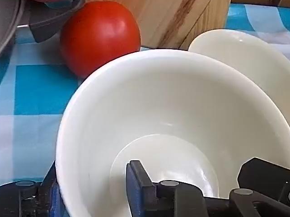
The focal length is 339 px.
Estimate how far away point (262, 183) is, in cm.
13.3
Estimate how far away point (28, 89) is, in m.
0.285
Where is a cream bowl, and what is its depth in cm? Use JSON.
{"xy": [174, 110], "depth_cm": 17.1}
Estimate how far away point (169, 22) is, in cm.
31.1
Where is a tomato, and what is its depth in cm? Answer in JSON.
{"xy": [100, 36], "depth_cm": 26.5}
